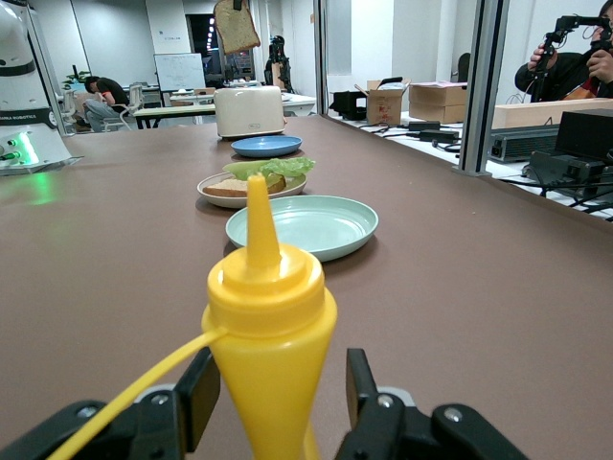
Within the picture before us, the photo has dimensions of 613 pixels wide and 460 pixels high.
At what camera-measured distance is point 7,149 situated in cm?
92.9

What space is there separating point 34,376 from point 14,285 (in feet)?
0.613

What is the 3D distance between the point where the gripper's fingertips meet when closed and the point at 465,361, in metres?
0.176

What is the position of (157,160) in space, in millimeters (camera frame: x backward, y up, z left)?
(-1013, 195, 415)

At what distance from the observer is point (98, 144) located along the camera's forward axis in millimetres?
1327

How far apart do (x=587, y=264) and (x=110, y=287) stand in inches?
20.58

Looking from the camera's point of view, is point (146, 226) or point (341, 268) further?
point (146, 226)

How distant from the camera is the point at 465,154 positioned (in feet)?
2.398

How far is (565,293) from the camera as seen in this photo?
35.2 cm

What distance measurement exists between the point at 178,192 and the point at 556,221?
638 mm

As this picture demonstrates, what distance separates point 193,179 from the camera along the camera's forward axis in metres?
0.803

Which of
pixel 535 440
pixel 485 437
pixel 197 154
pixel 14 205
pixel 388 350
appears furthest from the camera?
pixel 197 154

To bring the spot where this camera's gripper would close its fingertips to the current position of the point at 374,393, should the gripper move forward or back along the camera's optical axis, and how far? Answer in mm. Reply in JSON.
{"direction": "back", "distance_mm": 46}

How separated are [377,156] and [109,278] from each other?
69.1 cm

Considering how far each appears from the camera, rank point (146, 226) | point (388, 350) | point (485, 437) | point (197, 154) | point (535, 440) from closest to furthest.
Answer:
point (485, 437)
point (535, 440)
point (388, 350)
point (146, 226)
point (197, 154)

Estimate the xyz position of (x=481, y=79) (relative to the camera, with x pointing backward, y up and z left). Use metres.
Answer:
(-0.660, 0.274, -0.310)

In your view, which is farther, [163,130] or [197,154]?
[163,130]

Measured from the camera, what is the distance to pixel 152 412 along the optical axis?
0.108 meters

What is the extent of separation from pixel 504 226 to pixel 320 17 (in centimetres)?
143.8

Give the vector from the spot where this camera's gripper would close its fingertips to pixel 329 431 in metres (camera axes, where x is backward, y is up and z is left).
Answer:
(-0.065, -0.064, -0.024)

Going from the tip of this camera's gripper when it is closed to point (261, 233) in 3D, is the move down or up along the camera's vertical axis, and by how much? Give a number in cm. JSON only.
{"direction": "up", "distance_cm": 5.9}

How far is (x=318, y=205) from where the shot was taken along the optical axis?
0.568 meters

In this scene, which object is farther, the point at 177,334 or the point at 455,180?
the point at 455,180

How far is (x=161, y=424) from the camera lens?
10.3cm

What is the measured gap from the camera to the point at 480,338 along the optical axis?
299 millimetres

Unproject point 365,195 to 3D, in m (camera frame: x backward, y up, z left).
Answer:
(-0.647, 0.062, -0.098)

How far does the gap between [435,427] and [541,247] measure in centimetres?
41.9
